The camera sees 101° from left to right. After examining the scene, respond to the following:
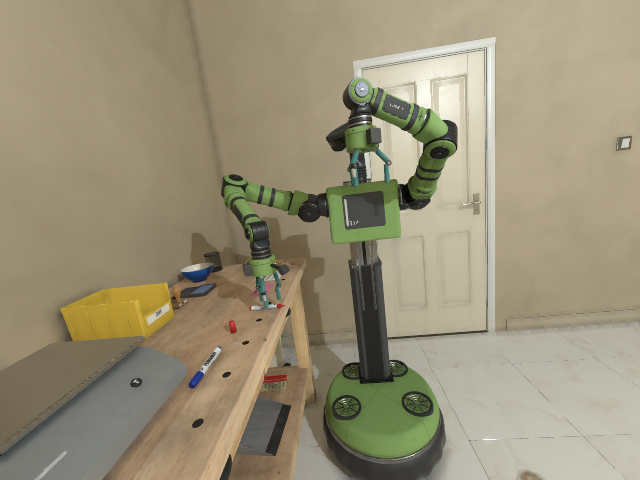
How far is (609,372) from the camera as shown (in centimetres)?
152.5

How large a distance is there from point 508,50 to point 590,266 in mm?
1604

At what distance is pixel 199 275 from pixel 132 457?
2.956ft

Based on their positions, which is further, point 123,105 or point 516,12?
point 516,12

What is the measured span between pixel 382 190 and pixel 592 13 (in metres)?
1.96

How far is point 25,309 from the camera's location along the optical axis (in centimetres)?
70.0

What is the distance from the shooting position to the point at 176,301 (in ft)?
3.26

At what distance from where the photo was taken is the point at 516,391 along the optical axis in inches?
58.19

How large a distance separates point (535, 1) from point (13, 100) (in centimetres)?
257.3

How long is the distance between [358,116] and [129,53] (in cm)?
121.1

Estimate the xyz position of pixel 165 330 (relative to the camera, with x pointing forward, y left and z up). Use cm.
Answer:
(81.6, 48.1, -28.2)

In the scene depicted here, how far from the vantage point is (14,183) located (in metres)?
0.71

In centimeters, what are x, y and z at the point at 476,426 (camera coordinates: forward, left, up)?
(130.6, -77.9, -92.9)

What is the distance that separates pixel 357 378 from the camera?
1392 mm

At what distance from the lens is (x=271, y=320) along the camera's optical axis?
2.602 feet

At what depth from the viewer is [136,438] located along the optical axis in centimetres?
43.9

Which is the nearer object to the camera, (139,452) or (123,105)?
(139,452)

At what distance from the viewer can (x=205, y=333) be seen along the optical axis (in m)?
0.77

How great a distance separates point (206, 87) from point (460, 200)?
6.448ft

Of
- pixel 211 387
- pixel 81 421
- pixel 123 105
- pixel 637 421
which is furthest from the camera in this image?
pixel 637 421

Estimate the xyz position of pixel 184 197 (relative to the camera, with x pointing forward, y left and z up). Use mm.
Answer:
(1476, 762, 239)

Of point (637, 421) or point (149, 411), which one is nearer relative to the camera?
point (149, 411)

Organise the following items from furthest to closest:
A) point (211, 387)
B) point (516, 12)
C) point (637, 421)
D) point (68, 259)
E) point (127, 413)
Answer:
point (516, 12), point (637, 421), point (68, 259), point (211, 387), point (127, 413)
